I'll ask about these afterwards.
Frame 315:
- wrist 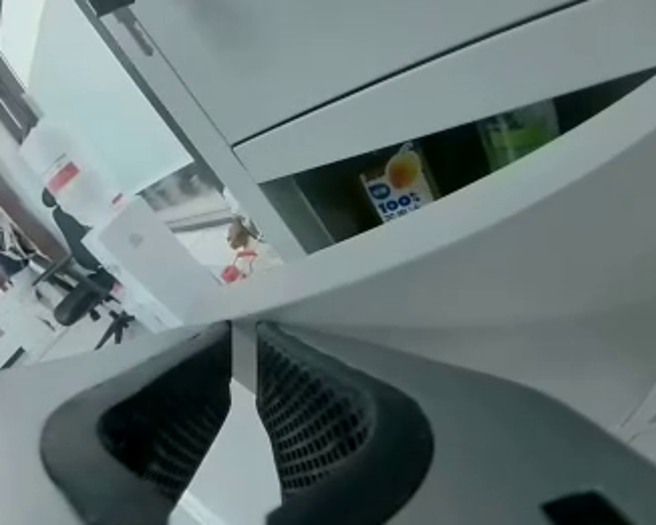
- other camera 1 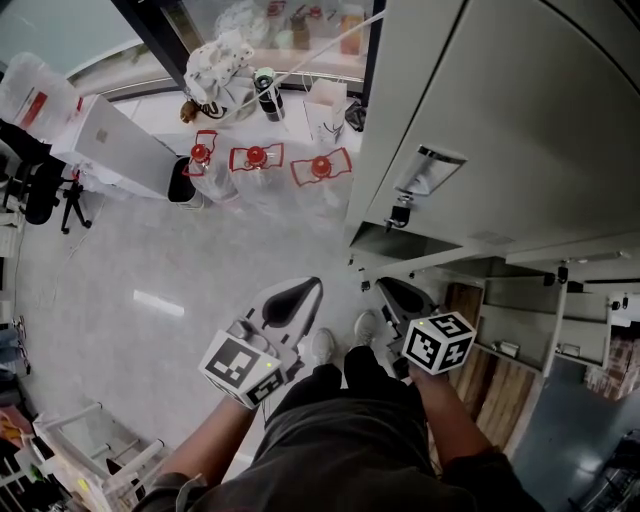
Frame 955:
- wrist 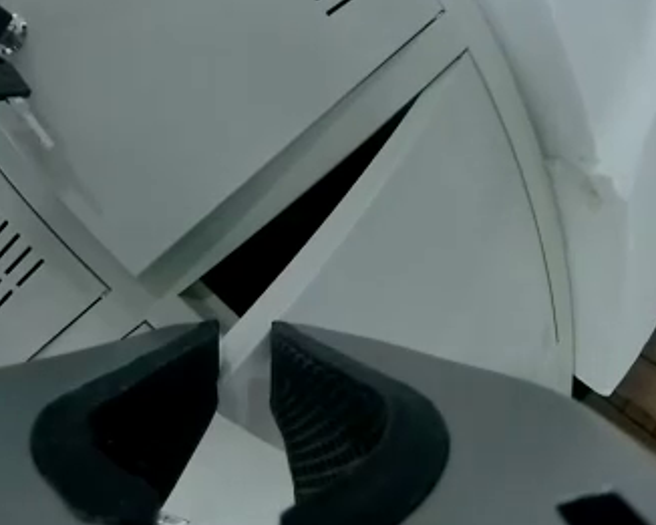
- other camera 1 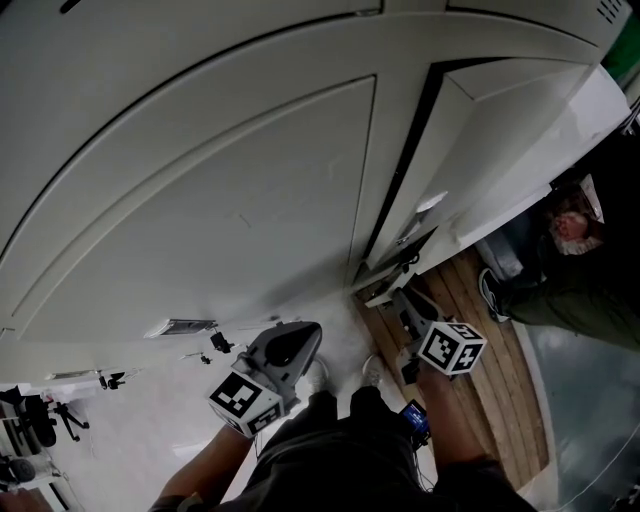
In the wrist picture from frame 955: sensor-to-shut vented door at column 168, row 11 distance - 98 mm.
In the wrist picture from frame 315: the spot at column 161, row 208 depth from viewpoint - 1997 mm.
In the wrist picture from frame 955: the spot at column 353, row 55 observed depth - 147 mm.
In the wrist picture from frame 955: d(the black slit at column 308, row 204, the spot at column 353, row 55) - 94 mm.
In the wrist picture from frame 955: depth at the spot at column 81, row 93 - 96 mm.
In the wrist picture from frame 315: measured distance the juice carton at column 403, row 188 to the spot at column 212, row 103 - 173 mm.
